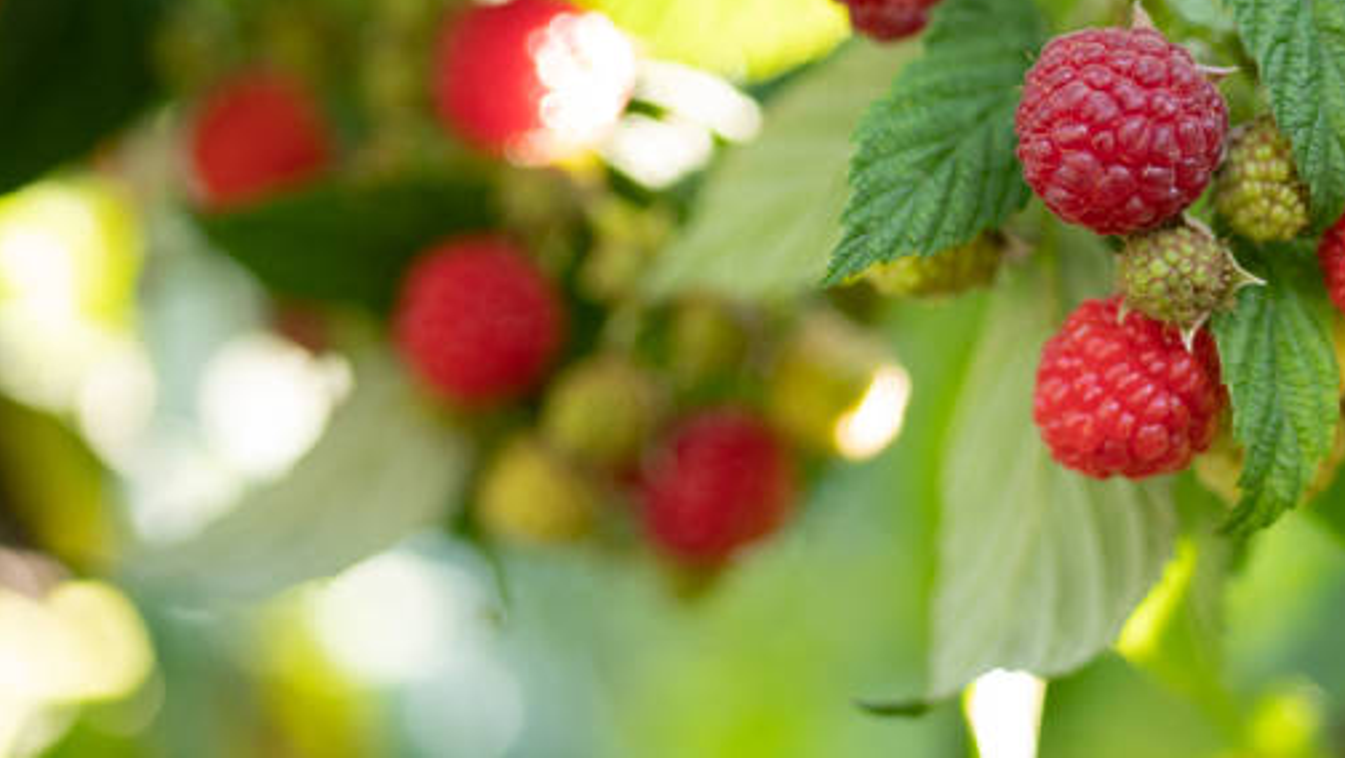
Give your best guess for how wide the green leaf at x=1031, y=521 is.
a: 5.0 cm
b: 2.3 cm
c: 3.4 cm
b
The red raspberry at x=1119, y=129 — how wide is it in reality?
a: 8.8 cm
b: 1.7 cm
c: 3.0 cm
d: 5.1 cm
b
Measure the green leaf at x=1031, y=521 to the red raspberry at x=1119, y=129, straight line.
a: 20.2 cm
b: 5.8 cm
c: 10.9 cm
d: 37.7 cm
b
